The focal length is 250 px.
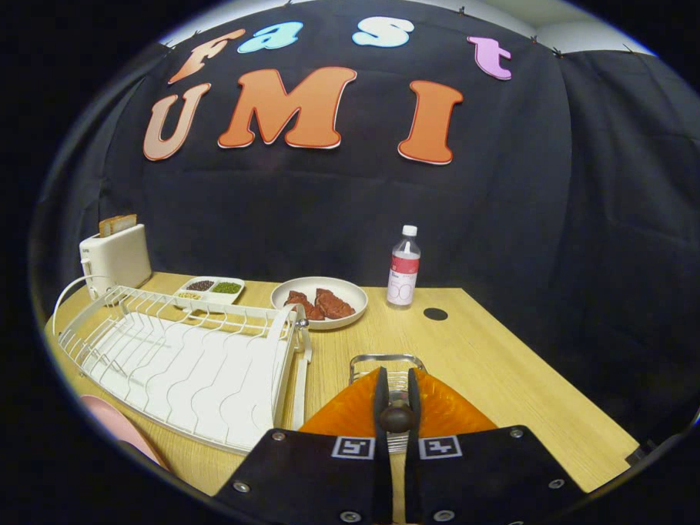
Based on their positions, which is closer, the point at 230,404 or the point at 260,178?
the point at 230,404

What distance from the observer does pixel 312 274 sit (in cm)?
70.2

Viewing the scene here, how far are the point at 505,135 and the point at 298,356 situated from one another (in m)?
0.831

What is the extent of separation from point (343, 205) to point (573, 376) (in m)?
0.832

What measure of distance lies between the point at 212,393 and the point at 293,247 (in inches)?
19.65

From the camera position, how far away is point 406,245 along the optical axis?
494 millimetres

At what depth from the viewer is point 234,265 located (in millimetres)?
687

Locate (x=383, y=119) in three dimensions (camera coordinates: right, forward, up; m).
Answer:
(0.070, 0.562, 0.432)

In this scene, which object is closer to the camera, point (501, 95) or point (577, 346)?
point (577, 346)

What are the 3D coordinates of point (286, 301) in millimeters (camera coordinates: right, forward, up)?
(-131, 500, -89)

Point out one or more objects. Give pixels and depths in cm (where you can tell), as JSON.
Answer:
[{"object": "wire basket", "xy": [388, 361]}, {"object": "orange plate", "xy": [450, 411], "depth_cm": 8.4}, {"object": "dish rack", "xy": [188, 365]}]

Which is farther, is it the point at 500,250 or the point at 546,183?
the point at 500,250

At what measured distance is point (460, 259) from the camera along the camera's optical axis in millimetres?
700

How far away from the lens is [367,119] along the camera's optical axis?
56.2 centimetres

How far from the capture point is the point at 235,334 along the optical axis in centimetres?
35.4

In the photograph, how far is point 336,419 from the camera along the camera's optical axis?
0.086 metres

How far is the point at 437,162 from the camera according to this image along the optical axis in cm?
60.3

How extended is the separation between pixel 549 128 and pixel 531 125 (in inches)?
2.59
